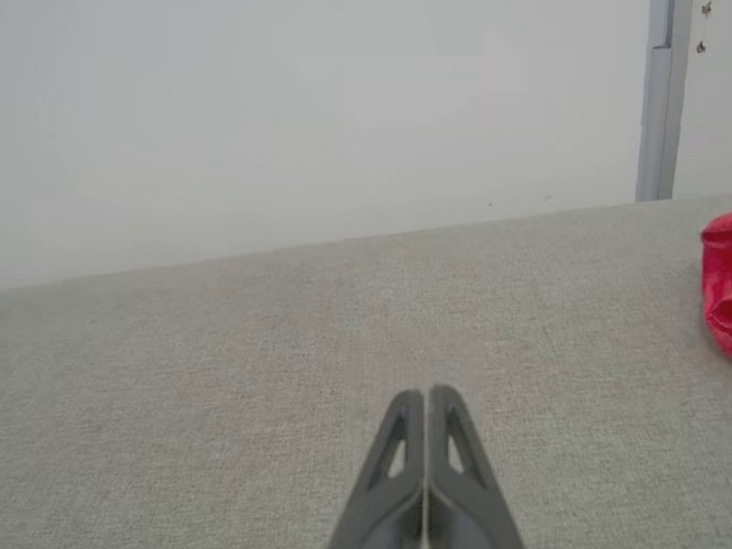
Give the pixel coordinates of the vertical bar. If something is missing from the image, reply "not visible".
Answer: <665, 57>
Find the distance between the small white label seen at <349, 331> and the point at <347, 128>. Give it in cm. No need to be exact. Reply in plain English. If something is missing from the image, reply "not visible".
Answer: not visible
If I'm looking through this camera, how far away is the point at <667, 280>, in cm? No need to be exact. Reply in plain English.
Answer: Looks like 31 cm.
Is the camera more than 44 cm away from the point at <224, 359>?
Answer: No.
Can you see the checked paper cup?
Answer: No.
